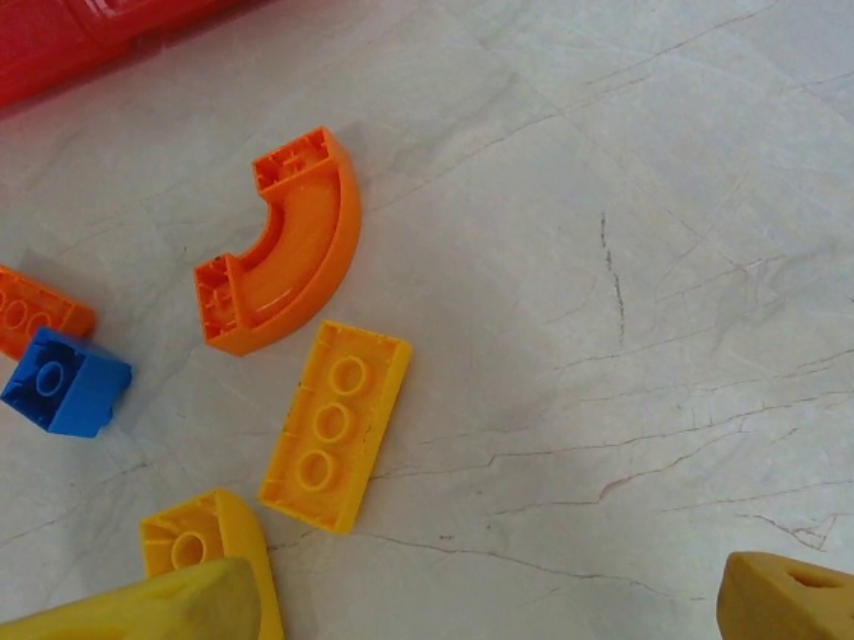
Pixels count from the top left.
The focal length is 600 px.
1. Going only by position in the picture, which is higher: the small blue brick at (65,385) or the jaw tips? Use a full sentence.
The small blue brick at (65,385) is higher in the picture.
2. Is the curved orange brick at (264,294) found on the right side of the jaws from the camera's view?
No
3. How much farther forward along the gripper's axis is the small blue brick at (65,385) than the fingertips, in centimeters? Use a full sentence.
The forward distance from the fingertips along the tool axis to the small blue brick at (65,385) is 12.5 cm.
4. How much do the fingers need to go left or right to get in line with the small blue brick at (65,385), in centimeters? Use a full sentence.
To line the gripper up with the small blue brick at (65,385), it needs to move 15.5 cm left.
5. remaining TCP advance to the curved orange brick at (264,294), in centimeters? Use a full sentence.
The axial distance from the jaws to the curved orange brick at (264,294) is 13.3 cm.
